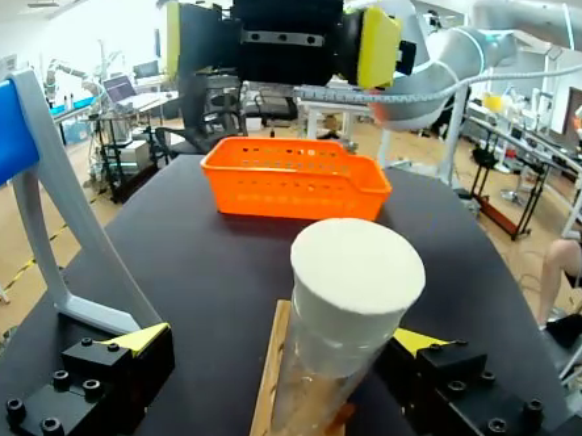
Estimate the distance from the camera to pixel (96, 29). Give it in m.
3.45
Find which of pixel (57, 143) and pixel (113, 181) lies farther from the camera.
pixel (113, 181)
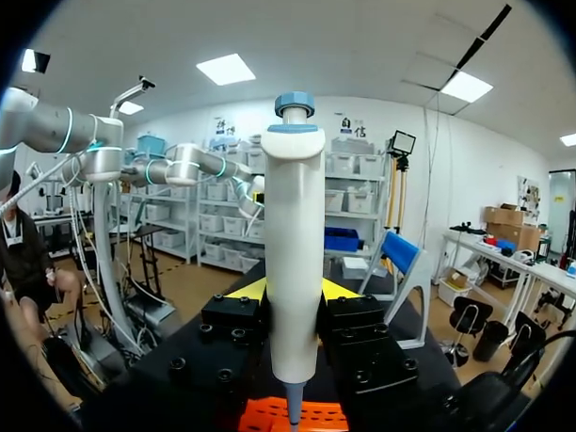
Estimate the distance from the camera to pixel (416, 234). Give it in m.
2.42
Find which of pixel (314, 62) and pixel (350, 93) lies farther from the camera.
pixel (350, 93)
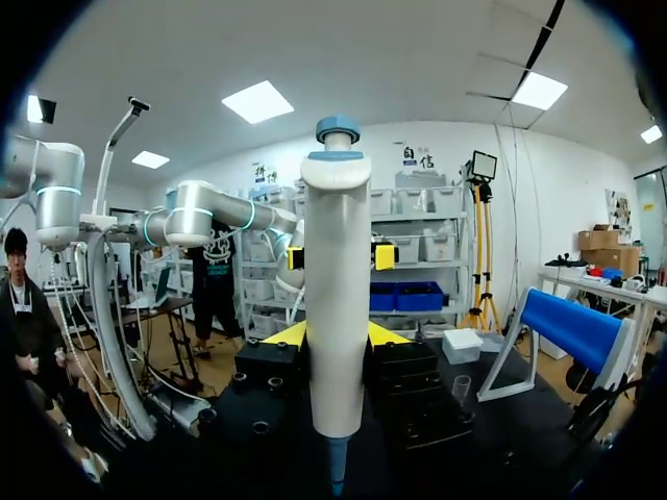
Estimate the distance from the camera to pixel (344, 213). Give it in m.
0.08
Find which of pixel (183, 100) and pixel (343, 371) lies farther from the camera.
pixel (183, 100)
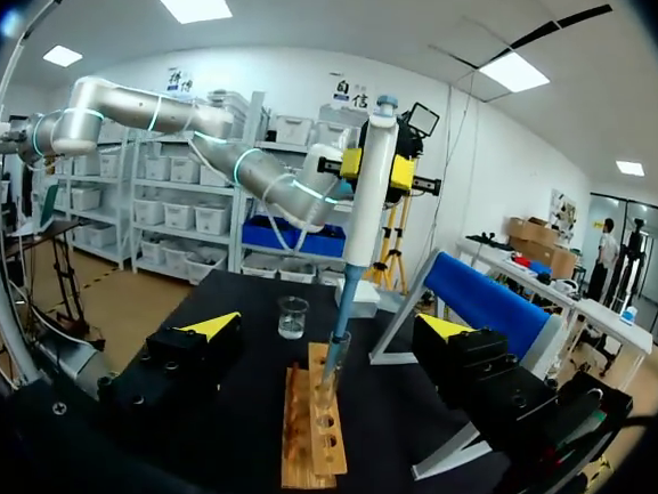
Estimate the distance from the camera to the test tube at (330, 370). Give it in m.
0.24
Find which of pixel (221, 248) and pixel (453, 225) lies farther from the camera.
pixel (453, 225)
